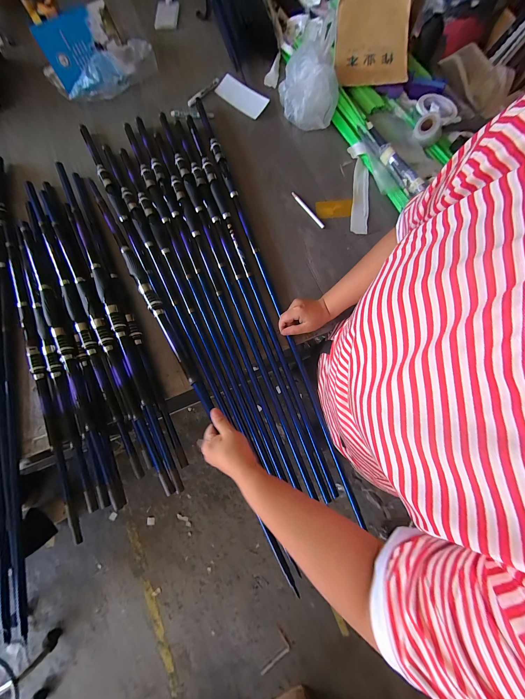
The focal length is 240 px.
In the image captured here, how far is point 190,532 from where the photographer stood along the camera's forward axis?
1.161 metres

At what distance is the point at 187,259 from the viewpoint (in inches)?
22.13

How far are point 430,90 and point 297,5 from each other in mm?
546

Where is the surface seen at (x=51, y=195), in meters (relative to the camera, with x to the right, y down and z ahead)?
(-0.522, -0.382, 0.596)

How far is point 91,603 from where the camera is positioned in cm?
110.9

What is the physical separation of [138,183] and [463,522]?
0.835 metres

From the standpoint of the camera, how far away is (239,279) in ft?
1.814

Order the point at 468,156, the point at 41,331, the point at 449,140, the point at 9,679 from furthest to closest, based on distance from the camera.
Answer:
the point at 9,679 > the point at 449,140 > the point at 41,331 > the point at 468,156

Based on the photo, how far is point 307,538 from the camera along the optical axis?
0.951 ft

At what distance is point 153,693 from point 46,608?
0.598 meters

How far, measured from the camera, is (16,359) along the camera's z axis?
0.534 metres

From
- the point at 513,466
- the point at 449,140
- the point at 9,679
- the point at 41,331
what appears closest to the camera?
the point at 513,466

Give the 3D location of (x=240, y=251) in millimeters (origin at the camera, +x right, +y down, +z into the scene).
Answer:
(-51, -229, 561)

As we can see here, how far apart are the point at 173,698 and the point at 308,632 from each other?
619mm

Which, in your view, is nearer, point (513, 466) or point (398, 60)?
point (513, 466)

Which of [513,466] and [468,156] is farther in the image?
[468,156]

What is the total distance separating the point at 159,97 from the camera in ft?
2.513

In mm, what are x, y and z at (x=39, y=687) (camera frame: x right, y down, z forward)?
(-962, 1460, 1037)

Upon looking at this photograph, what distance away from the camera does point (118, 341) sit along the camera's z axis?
51.0cm

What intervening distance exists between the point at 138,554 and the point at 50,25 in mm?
1931

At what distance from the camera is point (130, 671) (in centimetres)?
104.6

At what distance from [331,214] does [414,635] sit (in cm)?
70.7

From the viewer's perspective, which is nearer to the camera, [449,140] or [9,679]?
[449,140]
